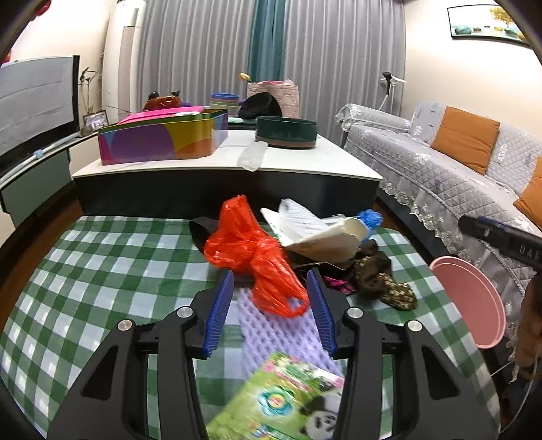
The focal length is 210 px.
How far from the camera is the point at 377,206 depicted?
1156 mm

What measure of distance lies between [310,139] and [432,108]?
5.689 feet

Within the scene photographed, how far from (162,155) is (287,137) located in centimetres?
24.8

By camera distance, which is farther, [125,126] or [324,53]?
[324,53]

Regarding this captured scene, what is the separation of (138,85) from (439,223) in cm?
268.1

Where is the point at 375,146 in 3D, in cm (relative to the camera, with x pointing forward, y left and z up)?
(114.0, -65.9, 47.3)

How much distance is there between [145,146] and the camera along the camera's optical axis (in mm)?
298

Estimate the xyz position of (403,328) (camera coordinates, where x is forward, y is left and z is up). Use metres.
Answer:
(0.062, -0.052, -0.042)

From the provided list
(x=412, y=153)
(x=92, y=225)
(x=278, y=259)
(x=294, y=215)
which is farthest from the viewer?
(x=412, y=153)

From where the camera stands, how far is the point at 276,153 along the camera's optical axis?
0.38m

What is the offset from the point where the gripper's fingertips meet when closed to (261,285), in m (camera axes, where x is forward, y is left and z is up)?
(0.068, 0.010, -0.029)

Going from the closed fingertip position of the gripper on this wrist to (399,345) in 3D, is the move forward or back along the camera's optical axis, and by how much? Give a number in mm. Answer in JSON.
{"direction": "back", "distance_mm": 73}

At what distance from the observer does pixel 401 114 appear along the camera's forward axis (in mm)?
1841

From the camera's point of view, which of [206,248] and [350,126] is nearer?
[206,248]

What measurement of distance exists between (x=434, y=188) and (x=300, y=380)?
2.960ft

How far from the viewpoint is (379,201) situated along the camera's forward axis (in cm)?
121.1

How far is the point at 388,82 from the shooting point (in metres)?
1.57

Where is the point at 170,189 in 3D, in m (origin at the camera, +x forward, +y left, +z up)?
(0.307, 0.162, 0.051)

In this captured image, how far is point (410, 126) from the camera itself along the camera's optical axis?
4.905 feet

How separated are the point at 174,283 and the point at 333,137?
2.26m

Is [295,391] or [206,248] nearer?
[295,391]

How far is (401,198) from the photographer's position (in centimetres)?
90.8

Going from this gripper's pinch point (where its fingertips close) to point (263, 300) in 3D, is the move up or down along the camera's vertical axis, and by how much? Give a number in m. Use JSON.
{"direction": "down", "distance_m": 0.043}

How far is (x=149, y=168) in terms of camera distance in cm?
28.5

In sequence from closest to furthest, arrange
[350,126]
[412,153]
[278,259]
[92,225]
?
[278,259] → [92,225] → [412,153] → [350,126]

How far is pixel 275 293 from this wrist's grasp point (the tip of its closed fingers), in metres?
0.07

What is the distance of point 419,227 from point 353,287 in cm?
79.6
